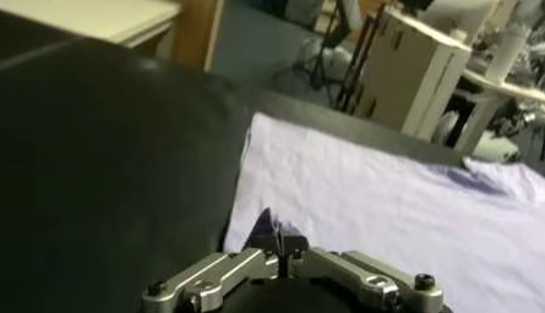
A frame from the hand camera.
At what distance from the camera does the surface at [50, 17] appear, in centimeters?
67.7
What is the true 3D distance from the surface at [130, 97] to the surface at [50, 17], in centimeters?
32.7
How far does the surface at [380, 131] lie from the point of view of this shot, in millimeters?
638
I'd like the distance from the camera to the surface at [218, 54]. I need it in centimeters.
360.1
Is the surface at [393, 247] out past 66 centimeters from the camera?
No.
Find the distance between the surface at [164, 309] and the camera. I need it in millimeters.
152
